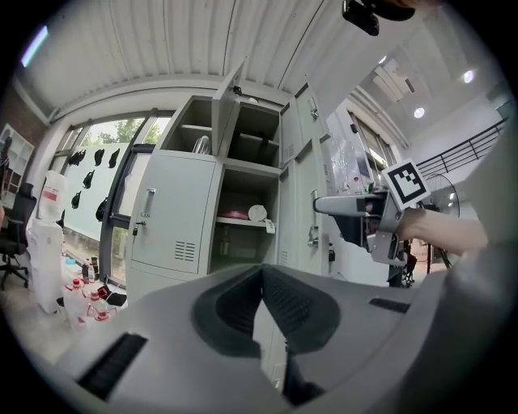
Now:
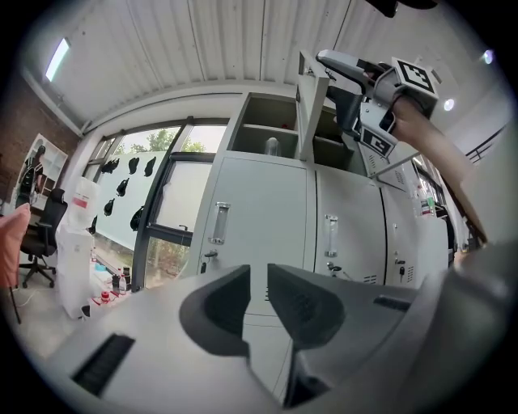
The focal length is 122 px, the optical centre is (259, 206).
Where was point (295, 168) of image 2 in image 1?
[207, 162]
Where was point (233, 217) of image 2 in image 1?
[157, 199]
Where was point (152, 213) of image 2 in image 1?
[115, 204]
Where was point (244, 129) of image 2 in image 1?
[180, 129]
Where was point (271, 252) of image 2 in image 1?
[180, 223]
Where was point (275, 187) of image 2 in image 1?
[188, 176]
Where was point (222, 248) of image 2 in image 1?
[149, 220]
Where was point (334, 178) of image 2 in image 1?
[240, 169]
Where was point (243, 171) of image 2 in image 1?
[168, 165]
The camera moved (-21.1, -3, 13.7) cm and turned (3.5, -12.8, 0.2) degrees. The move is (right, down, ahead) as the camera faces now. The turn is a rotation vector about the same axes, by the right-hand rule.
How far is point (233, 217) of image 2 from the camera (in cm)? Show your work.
Same point in image 1: (157, 199)
Lens distortion: too large to triangulate
Estimated depth: about 30.4 cm
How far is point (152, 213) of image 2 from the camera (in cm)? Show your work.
Same point in image 1: (115, 204)
Lens distortion: too large to triangulate
Estimated depth: about 97.7 cm
